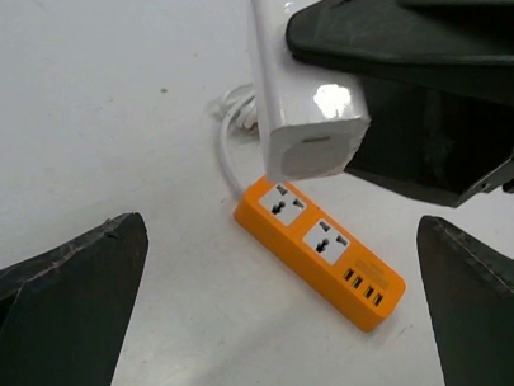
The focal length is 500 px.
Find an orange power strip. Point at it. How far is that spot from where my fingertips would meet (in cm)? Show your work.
Where the fingertips would meet: at (279, 227), depth ≈ 14.9 cm
Orange power strip: at (274, 211), depth ≈ 42.7 cm
Forward = object depth - fingertip depth = 42.7 - 14.9 = 27.8 cm
Right of the fingertips ≈ -1.4 cm
Down from the fingertips ≈ 1.8 cm
Total distance = sqrt(forward^2 + right^2 + down^2) = sqrt(27.8^2 + (-1.4)^2 + 1.8^2) = 27.9 cm
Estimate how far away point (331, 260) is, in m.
0.417
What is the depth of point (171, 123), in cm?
48.7
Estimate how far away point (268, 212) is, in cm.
42.3
